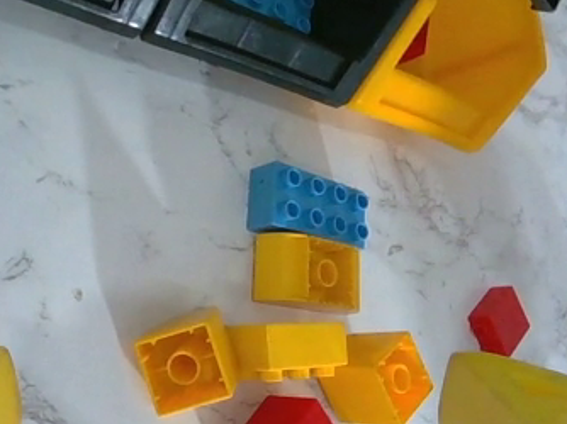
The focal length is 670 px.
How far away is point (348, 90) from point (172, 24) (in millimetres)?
107

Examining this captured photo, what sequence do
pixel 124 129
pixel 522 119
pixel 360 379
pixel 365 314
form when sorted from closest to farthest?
pixel 124 129 → pixel 360 379 → pixel 365 314 → pixel 522 119

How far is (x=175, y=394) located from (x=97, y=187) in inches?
3.53

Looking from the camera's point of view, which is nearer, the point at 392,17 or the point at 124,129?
the point at 124,129

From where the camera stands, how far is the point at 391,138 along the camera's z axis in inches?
16.34

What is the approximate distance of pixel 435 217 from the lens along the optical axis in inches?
16.96

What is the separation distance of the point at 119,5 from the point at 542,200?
0.391 metres

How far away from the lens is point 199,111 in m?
0.315

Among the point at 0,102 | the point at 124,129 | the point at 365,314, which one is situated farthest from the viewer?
the point at 365,314

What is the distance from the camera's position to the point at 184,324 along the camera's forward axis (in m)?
0.264

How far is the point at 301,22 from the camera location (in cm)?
34.1

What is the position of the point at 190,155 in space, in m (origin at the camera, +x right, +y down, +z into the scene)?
(-0.043, -0.027, 0.307)

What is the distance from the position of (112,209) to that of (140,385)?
7.3cm

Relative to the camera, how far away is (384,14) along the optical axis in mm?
322

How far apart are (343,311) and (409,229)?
91 mm

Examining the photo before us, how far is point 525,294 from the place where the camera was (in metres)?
0.489

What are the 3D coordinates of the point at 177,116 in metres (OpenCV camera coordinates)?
(-0.050, -0.045, 0.305)

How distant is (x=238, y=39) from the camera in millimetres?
290

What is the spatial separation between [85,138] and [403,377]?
182 mm

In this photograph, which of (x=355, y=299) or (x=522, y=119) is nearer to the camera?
(x=355, y=299)

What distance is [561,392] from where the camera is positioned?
0.267 feet

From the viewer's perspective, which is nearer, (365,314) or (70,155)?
(70,155)

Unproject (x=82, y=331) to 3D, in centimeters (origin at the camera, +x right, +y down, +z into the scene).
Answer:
(-7.9, 4.7, 25.6)
